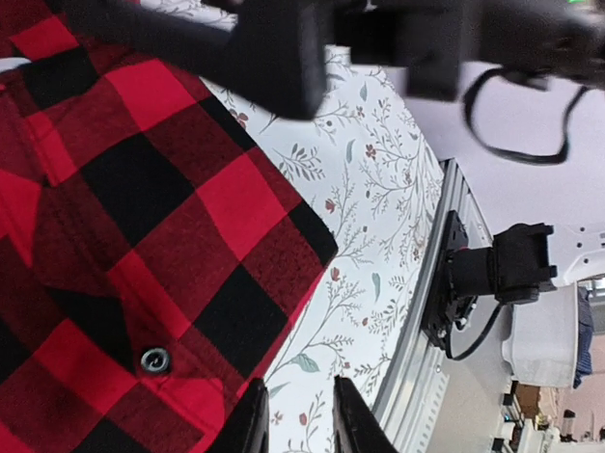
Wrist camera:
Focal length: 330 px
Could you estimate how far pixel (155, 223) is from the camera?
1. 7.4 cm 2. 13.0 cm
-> 2
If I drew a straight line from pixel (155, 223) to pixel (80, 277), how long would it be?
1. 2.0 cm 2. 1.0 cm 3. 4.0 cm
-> 3
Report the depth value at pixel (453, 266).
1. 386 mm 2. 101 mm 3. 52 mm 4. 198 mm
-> 1
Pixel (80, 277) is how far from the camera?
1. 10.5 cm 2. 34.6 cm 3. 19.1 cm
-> 1
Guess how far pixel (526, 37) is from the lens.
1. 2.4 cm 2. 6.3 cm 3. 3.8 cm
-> 2
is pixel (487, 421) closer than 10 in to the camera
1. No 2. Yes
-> 1
